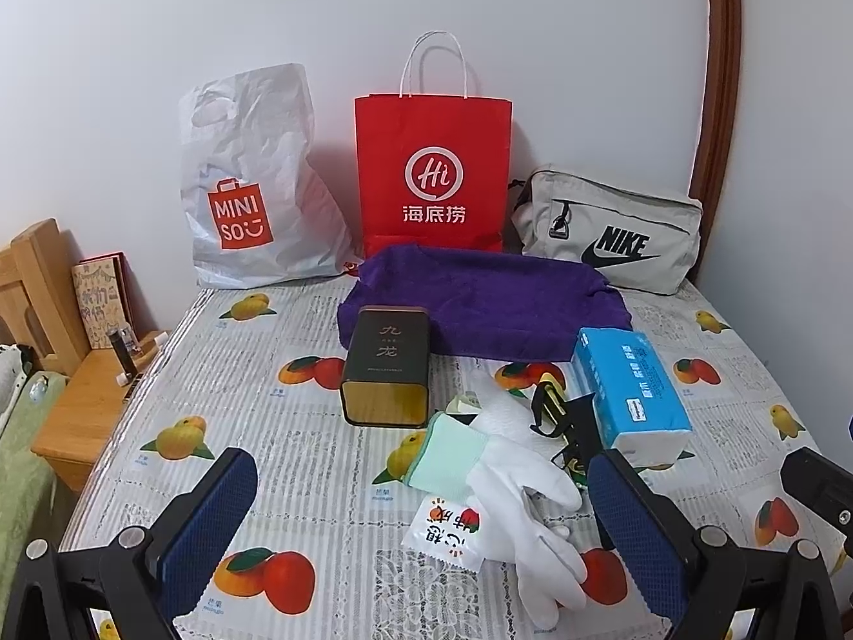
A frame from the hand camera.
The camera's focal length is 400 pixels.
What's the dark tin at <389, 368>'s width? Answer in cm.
I'd estimate 7.9 centimetres.
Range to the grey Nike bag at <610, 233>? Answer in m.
Roughly 0.576 metres.
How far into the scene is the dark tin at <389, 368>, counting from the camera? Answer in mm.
Somewhere near 357 millimetres.
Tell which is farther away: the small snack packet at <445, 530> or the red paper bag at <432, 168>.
The red paper bag is further away.
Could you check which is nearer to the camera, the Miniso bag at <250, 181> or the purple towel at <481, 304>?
The Miniso bag is closer.
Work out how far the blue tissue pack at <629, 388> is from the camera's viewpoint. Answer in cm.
It's about 34.5 centimetres away.
